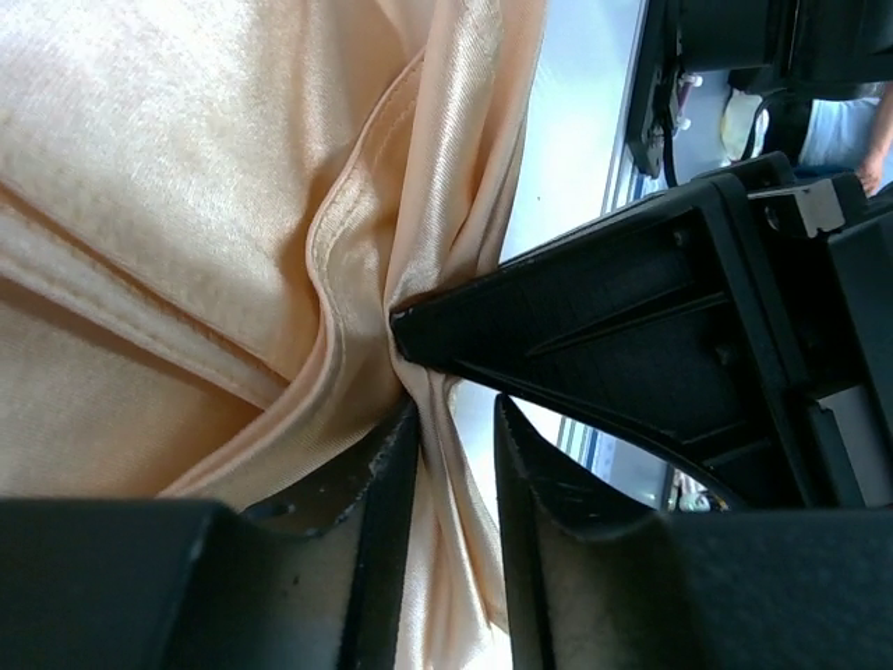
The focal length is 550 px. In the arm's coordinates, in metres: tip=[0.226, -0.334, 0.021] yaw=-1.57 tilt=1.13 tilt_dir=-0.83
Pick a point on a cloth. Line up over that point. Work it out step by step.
Cloth: at (237, 177)
Going straight down, the gripper lands at: (444, 404)
Offset right in the image ~ -0.049 m
Offset up in the image ~ 0.058 m
Image right, in the arm's axes = (cos(yaw), sin(yaw)) = (cos(-1.57), sin(-1.57)) = (0.001, -1.000)
Image up, in the arm's axes = (-sin(yaw), cos(yaw)) = (1.000, 0.001)
Move = offset right * image right + offset up * image up = -0.049 * (0.001, -1.000) + 0.058 * (1.000, 0.001) = (0.058, 0.049) m
Goal = tip + move = (0.226, -0.334) + (0.058, 0.049) = (0.284, -0.285) m
Distance to move = sqrt(0.058**2 + 0.049**2) = 0.076 m
Already lined up (within 0.02 m)? 0.076 >= 0.02, so no
